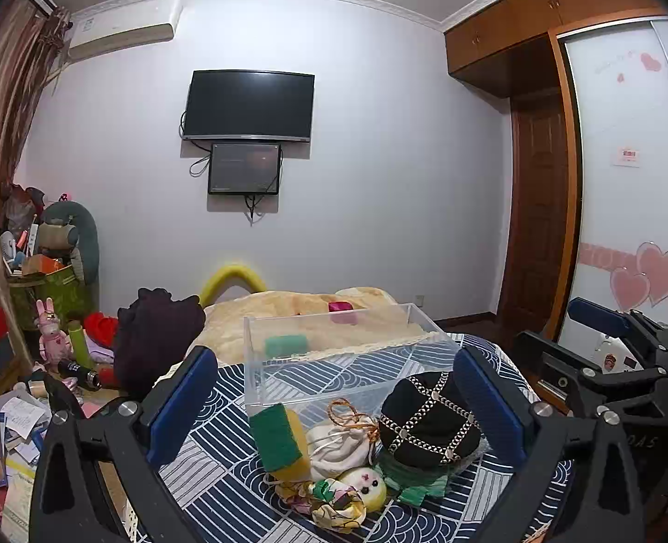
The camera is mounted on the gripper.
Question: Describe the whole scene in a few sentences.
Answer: Black robot arms or grippers with blue pads reach in from both sides over a surface covered with a navy and white patterned cloth. On it are a clear plastic bin and a small pile of items, including a sponge, a pale drawstring pouch and a black item with a light criss-cross pattern. Behind are a cluttered area on the left, a white wall with dark screens, and a wardrobe with heart decorations on the right.

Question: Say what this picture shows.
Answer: The picture shows robot grippers around a clear bin and a pile of small soft items on a patterned cloth in a home-like room.

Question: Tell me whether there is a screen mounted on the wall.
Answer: Yes, a dark screen is mounted on the white wall.

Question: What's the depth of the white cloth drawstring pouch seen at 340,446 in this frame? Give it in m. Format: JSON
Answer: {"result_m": 0.22}

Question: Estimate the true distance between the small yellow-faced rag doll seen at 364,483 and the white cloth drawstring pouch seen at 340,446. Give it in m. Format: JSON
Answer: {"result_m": 0.04}

